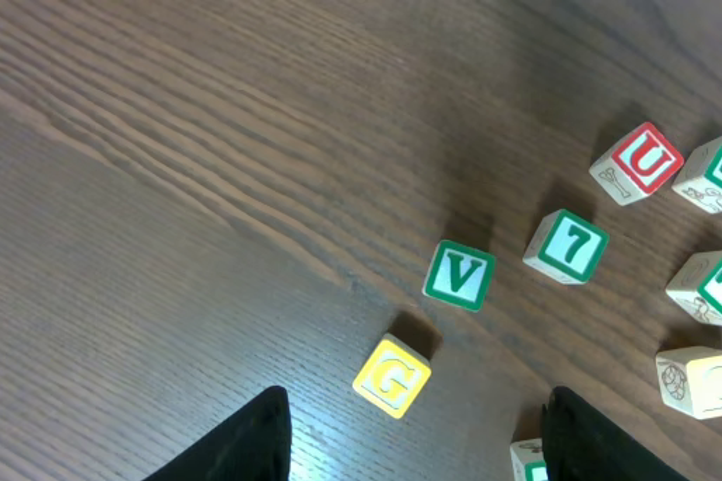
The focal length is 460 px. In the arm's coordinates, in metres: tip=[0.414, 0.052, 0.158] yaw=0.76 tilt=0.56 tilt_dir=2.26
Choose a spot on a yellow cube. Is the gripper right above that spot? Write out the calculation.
Yellow cube: at (396, 372)
Spot straight below the gripper: (398, 347)
Offset right in the picture ≈ -0.001 m
Offset up in the picture ≈ -0.013 m
Picture right, in the arm's axes = (cos(yaw), sin(yaw)) = (cos(0.76), sin(0.76)) = (0.725, 0.689)
Picture up, in the arm's axes = (-sin(yaw), cos(yaw)) = (-0.689, 0.725)
Move = offset right × picture right + offset up × picture up = -0.001 × (0.725, 0.689) + (-0.013) × (-0.689, 0.725) = (0.008, -0.010) m
Goal = tip + move = (0.414, 0.052) + (0.008, -0.010) = (0.422, 0.042) m
Distance to move = √(0.008² + (-0.010)²) = 0.013 m
Lined up (within 0.02 m)? 0.013 < 0.02, so yes
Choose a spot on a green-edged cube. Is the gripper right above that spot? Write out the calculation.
Green-edged cube: at (461, 267)
Spot straight below the gripper: (398, 347)
Offset right in the picture ≈ 0.032 m
Offset up in the picture ≈ 0.040 m
Picture right, in the arm's axes = (cos(yaw), sin(yaw)) = (cos(0.76), sin(0.76)) = (0.725, 0.689)
Picture up, in the arm's axes = (-sin(yaw), cos(yaw)) = (-0.689, 0.725)
Move = offset right × picture right + offset up × picture up = 0.032 × (0.725, 0.689) + 0.040 × (-0.689, 0.725) = (-0.004, 0.051) m
Goal = tip + move = (0.414, 0.052) + (-0.004, 0.051) = (0.410, 0.103) m
Distance to move = √((-0.004)² + 0.051²) = 0.051 m
Lined up (within 0.02 m)? 0.051 ≥ 0.02, so no
